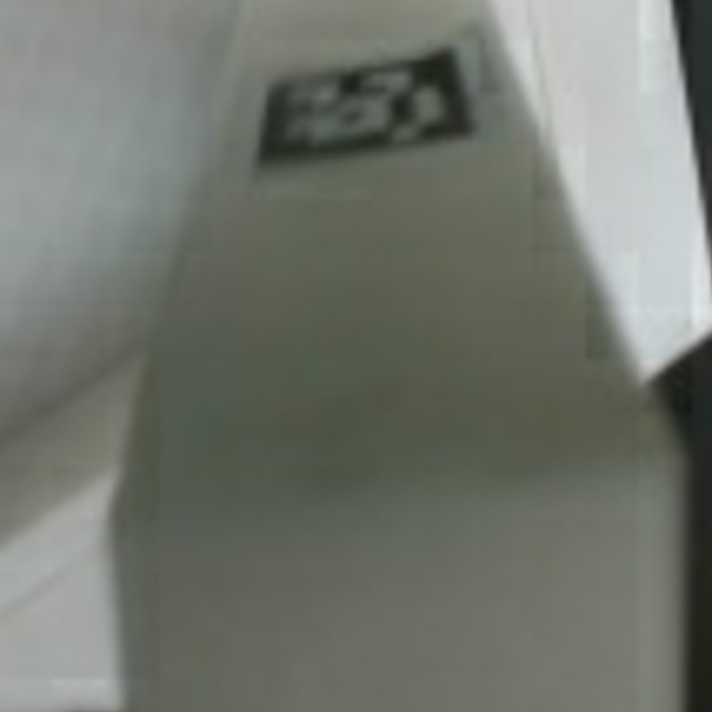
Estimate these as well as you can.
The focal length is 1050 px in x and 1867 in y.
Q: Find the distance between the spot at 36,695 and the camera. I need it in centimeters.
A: Estimated at 18.8 centimeters.
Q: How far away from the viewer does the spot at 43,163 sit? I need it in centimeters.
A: 19.1 centimeters, roughly.
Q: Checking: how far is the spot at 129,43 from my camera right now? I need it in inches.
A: It's roughly 7.3 inches from the lens.
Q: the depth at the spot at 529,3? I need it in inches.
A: Maybe 6.4 inches.
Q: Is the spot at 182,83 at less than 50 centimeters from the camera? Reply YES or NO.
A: YES
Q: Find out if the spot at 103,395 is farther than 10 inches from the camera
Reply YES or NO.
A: NO
